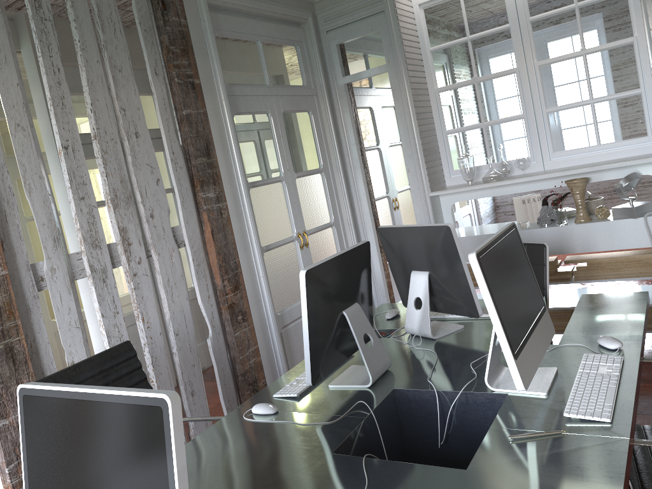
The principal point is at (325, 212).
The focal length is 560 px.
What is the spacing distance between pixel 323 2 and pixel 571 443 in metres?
3.65

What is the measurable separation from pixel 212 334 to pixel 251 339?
0.88 feet

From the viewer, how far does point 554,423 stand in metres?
1.53

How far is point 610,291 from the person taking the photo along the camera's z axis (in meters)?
3.89

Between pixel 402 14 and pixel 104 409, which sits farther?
pixel 402 14

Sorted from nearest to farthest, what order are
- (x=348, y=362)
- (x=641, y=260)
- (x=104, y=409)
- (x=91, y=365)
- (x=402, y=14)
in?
(x=104, y=409) → (x=91, y=365) → (x=348, y=362) → (x=641, y=260) → (x=402, y=14)

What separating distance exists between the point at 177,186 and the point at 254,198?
0.64m

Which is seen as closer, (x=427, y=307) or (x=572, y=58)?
(x=427, y=307)

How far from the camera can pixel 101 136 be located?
264 cm

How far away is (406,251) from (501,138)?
6.57 feet

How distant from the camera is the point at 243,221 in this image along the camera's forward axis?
3.33 meters

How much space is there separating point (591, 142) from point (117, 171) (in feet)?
9.93

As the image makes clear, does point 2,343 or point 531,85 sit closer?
point 2,343

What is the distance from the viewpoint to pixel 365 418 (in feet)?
5.88

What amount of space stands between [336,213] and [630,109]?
2.11 m

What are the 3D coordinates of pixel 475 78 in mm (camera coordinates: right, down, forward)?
(1096, -982, 4120)

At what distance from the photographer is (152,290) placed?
2.77 metres

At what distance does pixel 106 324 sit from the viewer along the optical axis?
2.53 m

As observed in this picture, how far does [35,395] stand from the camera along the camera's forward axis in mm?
1171

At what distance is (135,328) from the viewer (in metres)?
4.47

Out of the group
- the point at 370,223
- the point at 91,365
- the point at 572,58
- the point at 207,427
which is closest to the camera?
the point at 91,365

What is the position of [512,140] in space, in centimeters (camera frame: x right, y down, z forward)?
(135, -53, 409)

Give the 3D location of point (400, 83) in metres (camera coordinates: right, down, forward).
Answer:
(0.54, -0.93, 4.05)
